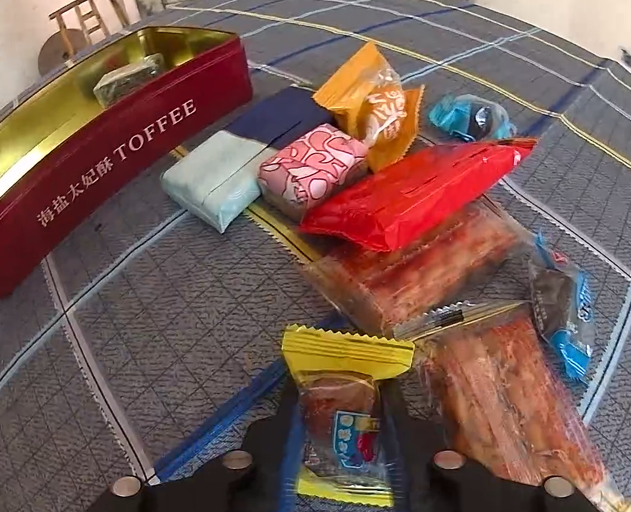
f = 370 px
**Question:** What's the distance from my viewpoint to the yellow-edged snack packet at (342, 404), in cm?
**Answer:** Roughly 10.5 cm from the viewpoint.

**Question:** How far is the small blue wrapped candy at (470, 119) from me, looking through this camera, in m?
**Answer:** Looks like 0.194 m.

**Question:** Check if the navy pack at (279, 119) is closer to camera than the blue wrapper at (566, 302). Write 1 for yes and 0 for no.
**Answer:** 0

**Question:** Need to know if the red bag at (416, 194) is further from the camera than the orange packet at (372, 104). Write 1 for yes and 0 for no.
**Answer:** 0

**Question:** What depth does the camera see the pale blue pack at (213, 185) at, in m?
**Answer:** It's about 0.175 m away.

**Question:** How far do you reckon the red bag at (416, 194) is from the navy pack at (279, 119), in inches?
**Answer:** Around 4.3 in, point to point.

